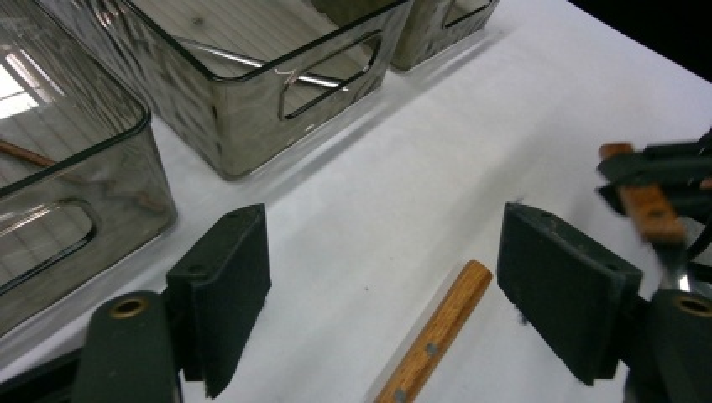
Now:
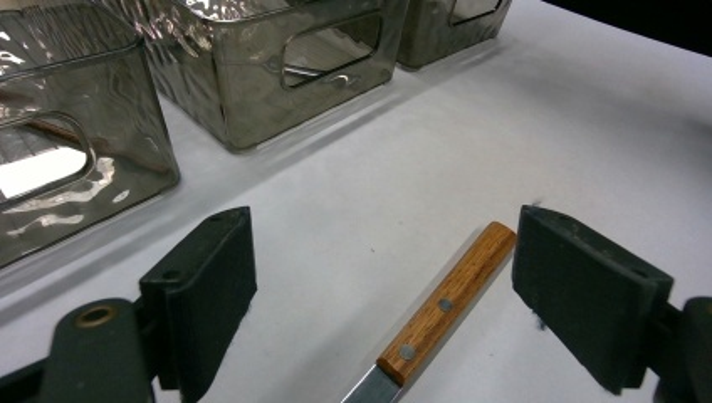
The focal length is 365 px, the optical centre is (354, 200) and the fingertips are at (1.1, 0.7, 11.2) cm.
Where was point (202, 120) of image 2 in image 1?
[192, 142]
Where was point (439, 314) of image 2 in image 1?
[426, 358]
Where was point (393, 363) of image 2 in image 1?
out of view
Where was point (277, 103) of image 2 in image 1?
[273, 133]
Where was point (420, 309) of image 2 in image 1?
[409, 353]
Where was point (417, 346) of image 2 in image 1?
[409, 390]
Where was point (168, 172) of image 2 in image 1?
[166, 209]
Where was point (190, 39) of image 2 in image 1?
[188, 82]
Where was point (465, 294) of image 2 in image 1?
[448, 337]
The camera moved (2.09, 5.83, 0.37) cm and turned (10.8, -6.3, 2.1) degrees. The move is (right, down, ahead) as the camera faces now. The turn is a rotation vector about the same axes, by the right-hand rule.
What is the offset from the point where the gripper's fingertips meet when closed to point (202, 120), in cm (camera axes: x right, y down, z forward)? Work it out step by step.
Same point in image 1: (192, 142)
Lens distortion: small
With the camera's turn undone = (192, 142) rotated by (-10.8, 6.3, -2.1) degrees = (239, 217)
Shift in y = 217 - 120 = 97 px
Pixels from centre = 217 - 200 = 17 px
Depth = (focal length × move down - pixels from centre × move ahead) / shift = (365 × 5.83 - 17 × 0.37) / 97 = (2127.95 - 6.29) / 97 = 2121.66 / 97 = 21.9 cm
Right of the camera = (x - centre x) × depth / focal length = (202 - 354) × 21.9 / 365 = -9.1 cm
Down from the camera = (y - centre y) × depth / focal length = (120 - 200) × 21.9 / 365 = -4.8 cm
Offset = (right, down, depth) - fingertips = (-9.1, -4.8, 21.9) - (1.1, 0.7, 11.2) = (-10.2, -5.5, 10.7) cm
Would the fingertips close on that exact spot? no
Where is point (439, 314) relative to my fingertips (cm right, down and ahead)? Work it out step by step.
Same point in image 1: (426, 358)
Lens distortion: small
With the camera's turn undone = (426, 358) rotated by (-10.8, 6.3, -2.1) degrees = (488, 451)
Shift in y = 451 - 314 = 137 px
Pixels from centre = 451 - 200 = 251 px
Depth = (focal length × move down - pixels from centre × move ahead) / shift = (365 × 5.83 - 251 × 0.37) / 137 = (2127.95 - 92.87) / 137 = 2035.08 / 137 = 14.9 cm
Right of the camera = (x - centre x) × depth / focal length = (439 - 354) × 14.9 / 365 = 3.5 cm
Down from the camera = (y - centre y) × depth / focal length = (314 - 200) × 14.9 / 365 = 4.7 cm
Offset = (right, down, depth) - fingertips = (3.5, 4.7, 14.9) - (1.1, 0.7, 11.2) = (2.4, 4.0, 3.7) cm
Would the fingertips close on that exact spot? no
